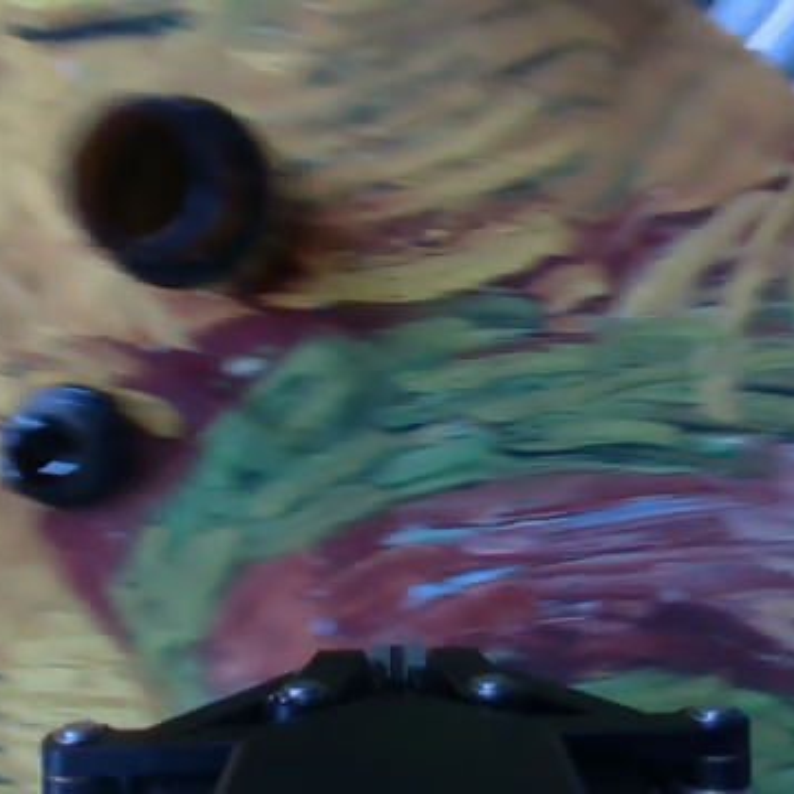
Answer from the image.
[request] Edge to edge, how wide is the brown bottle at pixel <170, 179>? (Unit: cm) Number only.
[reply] 5.5
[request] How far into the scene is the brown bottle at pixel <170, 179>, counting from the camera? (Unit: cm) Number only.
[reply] 26.4
